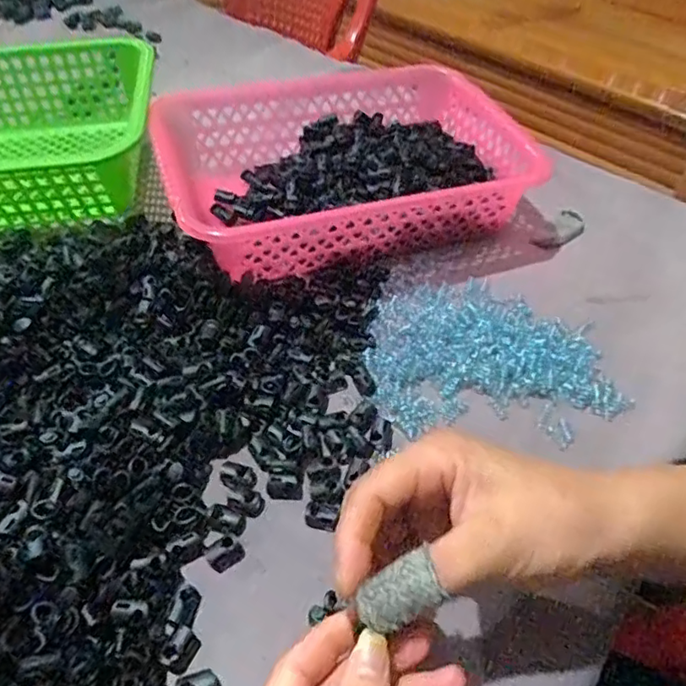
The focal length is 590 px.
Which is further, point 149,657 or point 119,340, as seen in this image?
point 119,340

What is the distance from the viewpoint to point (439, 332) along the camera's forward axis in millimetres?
444

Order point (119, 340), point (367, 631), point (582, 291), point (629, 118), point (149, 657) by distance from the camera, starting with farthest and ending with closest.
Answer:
point (629, 118) > point (582, 291) > point (119, 340) > point (149, 657) > point (367, 631)

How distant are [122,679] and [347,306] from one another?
0.918ft

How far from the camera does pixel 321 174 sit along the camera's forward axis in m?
0.515

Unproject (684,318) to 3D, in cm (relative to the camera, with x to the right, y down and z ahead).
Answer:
(27.8, -2.0, 47.6)

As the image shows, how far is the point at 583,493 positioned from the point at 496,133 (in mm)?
390

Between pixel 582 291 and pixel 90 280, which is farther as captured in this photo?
pixel 582 291

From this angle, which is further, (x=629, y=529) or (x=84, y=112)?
(x=84, y=112)

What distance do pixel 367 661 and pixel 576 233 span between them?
17.03 inches

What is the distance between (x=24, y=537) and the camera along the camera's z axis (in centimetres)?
29.9

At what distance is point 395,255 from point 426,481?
278 mm

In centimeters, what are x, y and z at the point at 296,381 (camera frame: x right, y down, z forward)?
(-3.2, 2.7, 41.3)

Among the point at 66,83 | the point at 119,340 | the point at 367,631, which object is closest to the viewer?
the point at 367,631

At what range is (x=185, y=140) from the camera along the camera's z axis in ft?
1.794

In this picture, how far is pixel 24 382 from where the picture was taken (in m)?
0.394

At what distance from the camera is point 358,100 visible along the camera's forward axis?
23.47 inches

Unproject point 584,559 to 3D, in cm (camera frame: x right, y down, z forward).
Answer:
(9.9, 8.9, 24.0)

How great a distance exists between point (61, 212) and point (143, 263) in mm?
126

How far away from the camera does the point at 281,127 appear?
1.899 feet

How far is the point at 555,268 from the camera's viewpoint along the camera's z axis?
0.505 metres

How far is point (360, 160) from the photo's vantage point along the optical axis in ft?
1.705

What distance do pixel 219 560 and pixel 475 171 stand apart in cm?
38.8
